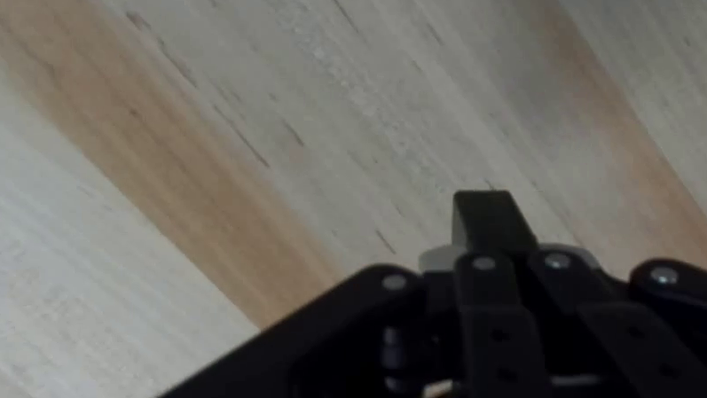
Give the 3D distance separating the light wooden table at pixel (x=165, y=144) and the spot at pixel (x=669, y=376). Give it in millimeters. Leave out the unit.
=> 145
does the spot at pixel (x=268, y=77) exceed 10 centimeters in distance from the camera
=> Yes.
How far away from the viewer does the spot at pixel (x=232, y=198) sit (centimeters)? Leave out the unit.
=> 19.6
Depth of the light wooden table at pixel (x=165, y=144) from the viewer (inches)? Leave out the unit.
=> 7.4
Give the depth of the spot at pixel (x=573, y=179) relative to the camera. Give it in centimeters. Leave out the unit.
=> 20.3
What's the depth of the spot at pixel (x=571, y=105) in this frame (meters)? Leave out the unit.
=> 0.196
